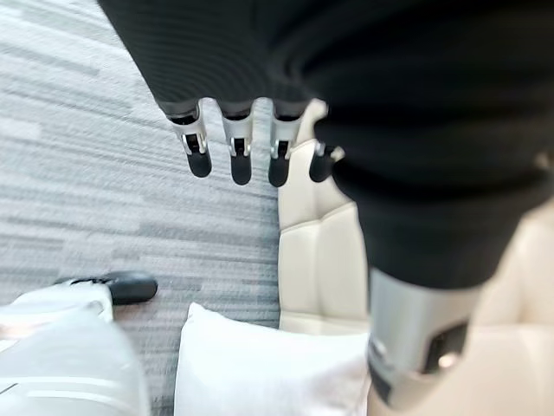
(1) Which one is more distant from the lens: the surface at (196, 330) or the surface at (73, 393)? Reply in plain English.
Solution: The surface at (196, 330), it's more distant.
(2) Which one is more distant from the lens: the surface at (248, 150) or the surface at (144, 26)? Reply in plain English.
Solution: The surface at (248, 150), it's more distant.
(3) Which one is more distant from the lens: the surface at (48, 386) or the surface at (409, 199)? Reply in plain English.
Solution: The surface at (48, 386), it's more distant.
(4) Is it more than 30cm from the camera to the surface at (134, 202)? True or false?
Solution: True.
